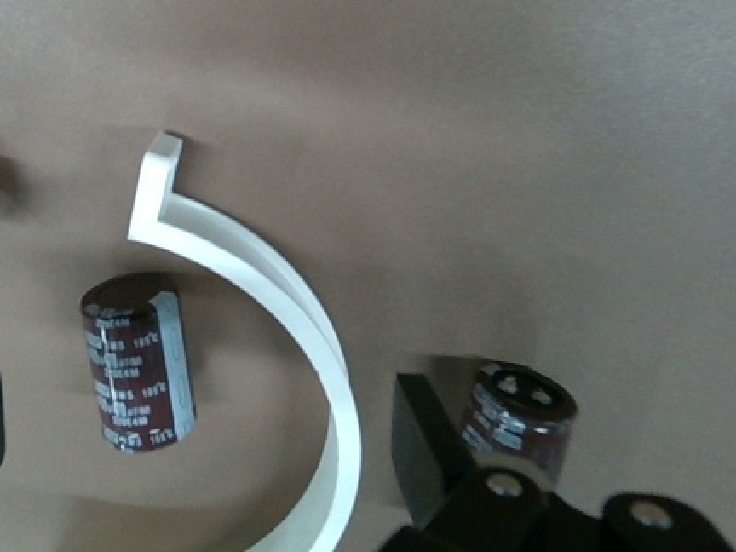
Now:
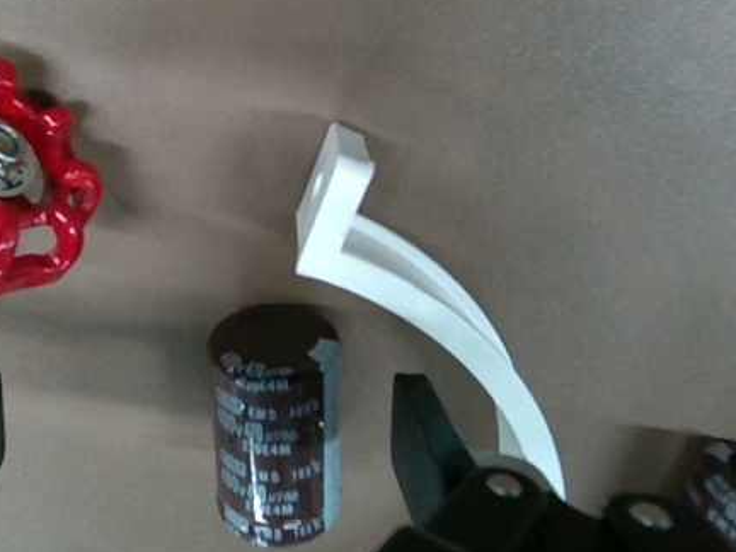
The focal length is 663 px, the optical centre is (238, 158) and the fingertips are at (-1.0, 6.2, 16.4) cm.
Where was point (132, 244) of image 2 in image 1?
[27, 232]
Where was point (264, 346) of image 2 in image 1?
[119, 299]
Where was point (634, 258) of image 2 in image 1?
[407, 221]
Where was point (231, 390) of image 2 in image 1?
[93, 331]
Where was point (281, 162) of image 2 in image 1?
[129, 163]
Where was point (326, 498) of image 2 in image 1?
[175, 413]
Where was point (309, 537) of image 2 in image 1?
[164, 444]
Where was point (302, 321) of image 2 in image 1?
[153, 282]
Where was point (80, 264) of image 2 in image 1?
out of view
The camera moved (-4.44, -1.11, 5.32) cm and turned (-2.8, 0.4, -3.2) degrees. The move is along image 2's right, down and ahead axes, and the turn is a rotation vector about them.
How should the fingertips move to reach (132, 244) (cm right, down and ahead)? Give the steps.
Same point in image 1: (27, 232)
Lens distortion: small
Corrected for the turn = (27, 232) rotated by (2.8, -0.4, 3.2) degrees = (20, 188)
Shift in x = 20 − 132 = -112 px
Pixels from centre = 20 − 238 = -218 px
Depth = (focal length × move right − pixels from centre × move ahead) / shift = (663 × (-4.44) − (-218) × 5.32) / (-112) = (-2943.72 − (-1159.76)) / (-112) = -1783.96 / (-112) = 15.9 cm
Right of the camera = (x − centre x) × depth / focal length = (132 − 238) × 15.9 / 663 = -2.5 cm
Down from the camera = (y − centre y) × depth / focal length = (244 − 158) × 15.9 / 663 = 2.1 cm
Offset = (right, down, depth) − fingertips = (-2.5, 2.1, 15.9) − (-1.0, 6.2, 16.4) = (-1.5, -4.1, -0.5) cm
Between the fingers? no
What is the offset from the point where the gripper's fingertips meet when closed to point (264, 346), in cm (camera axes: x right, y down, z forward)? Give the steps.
Same point in image 1: (119, 299)
Lens distortion: small
Corrected for the turn = (119, 299) rotated by (2.8, -0.4, 3.2) degrees = (109, 259)
Shift in x = 109 − 264 = -155 px
Pixels from centre = 109 − 238 = -129 px
Depth = (focal length × move right − pixels from centre × move ahead) / shift = (663 × (-4.44) − (-129) × 5.32) / (-155) = (-2943.72 − (-686.28)) / (-155) = -2257.44 / (-155) = 14.6 cm
Right of the camera = (x − centre x) × depth / focal length = (264 − 238) × 14.6 / 663 = 0.6 cm
Down from the camera = (y − centre y) × depth / focal length = (346 − 158) × 14.6 / 663 = 4.1 cm
Offset = (right, down, depth) − fingertips = (0.6, 4.1, 14.6) − (-1.0, 6.2, 16.4) = (1.6, -2.1, -1.8) cm
Between the fingers? no
